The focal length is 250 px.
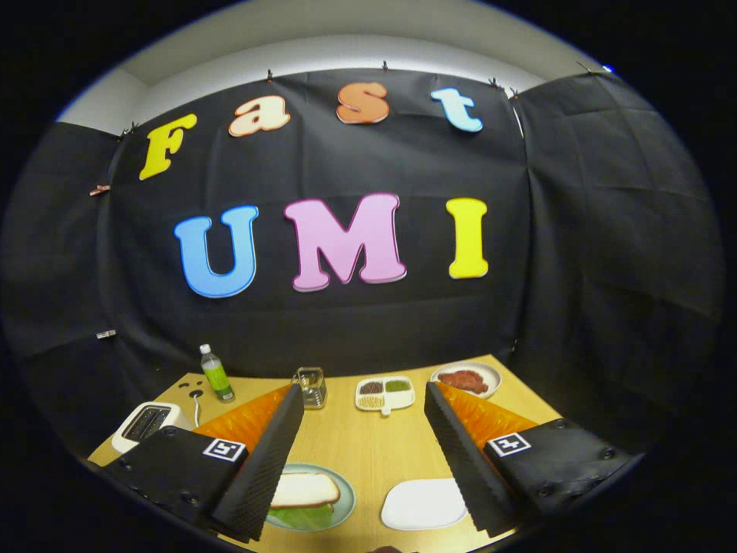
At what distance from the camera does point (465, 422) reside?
88 mm

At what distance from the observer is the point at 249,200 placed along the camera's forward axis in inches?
28.58

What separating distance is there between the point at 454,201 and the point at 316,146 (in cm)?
51.1

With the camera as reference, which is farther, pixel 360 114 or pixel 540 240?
pixel 540 240

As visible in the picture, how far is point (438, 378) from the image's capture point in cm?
63.1

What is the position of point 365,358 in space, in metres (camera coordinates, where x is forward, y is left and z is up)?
(0.801, 0.011, -0.313)

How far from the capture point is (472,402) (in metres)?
0.105

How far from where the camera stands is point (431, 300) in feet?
2.657

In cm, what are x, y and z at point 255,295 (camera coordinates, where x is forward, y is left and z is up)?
(75.9, 36.8, -6.7)

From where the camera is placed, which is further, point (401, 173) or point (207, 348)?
point (401, 173)

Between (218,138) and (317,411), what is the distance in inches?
43.62

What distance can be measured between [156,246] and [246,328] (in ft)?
1.735

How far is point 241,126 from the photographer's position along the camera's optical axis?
0.693 metres

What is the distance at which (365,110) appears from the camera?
73.1cm

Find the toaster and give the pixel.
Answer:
(145, 424)

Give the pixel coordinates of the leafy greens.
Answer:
(303, 516)

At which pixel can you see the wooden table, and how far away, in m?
(366, 445), 0.419 m

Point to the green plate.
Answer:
(345,499)

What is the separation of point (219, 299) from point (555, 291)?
1.245 metres

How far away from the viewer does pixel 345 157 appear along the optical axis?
0.739 m

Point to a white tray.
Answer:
(421, 504)

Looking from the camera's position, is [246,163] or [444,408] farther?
[246,163]
